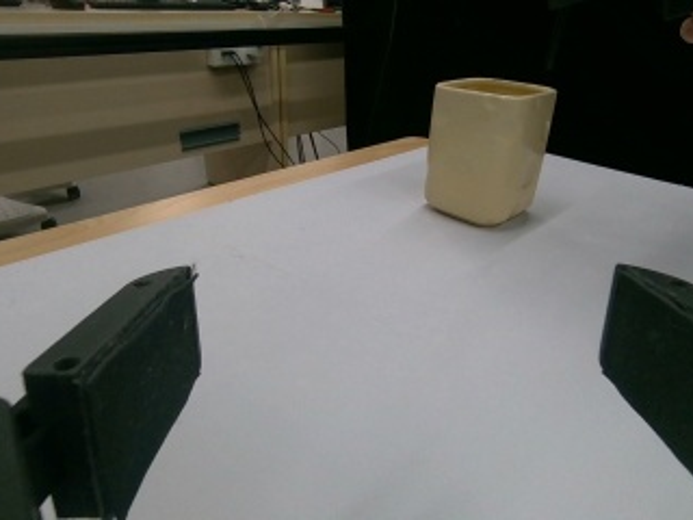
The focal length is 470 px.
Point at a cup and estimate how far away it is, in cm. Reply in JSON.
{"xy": [490, 113], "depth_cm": 35.5}
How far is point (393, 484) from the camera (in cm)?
18.9
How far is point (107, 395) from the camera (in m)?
0.06
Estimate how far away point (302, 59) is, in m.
1.61
